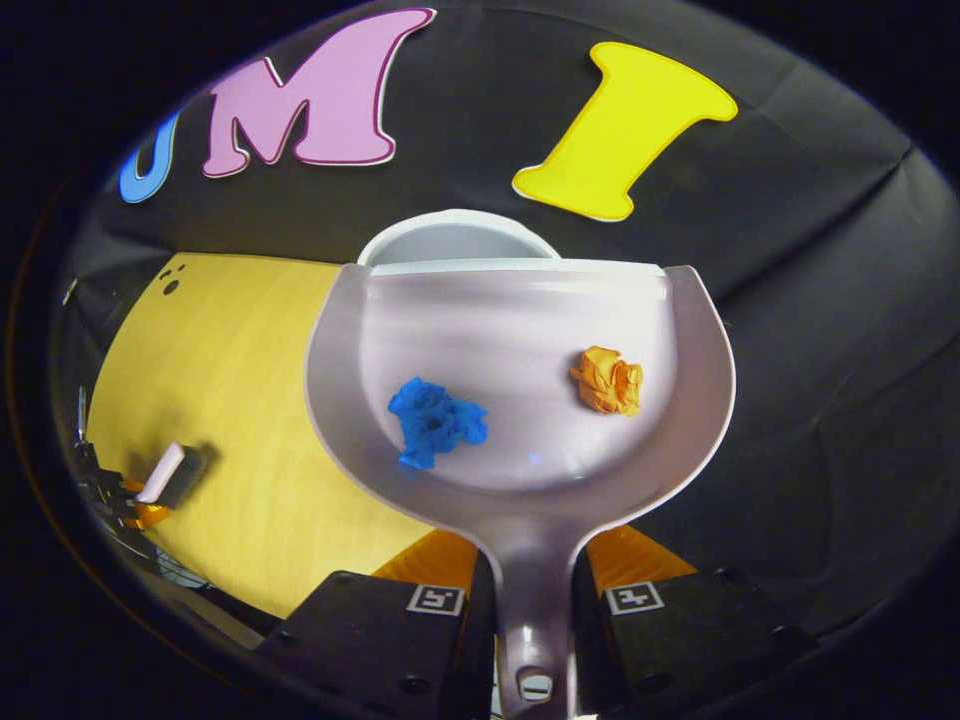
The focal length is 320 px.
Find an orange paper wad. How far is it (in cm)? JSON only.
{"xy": [607, 380], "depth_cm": 16.3}
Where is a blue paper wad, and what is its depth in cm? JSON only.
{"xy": [432, 420], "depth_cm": 15.9}
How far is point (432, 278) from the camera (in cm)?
17.4
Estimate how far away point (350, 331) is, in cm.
16.4
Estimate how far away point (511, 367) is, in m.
0.18
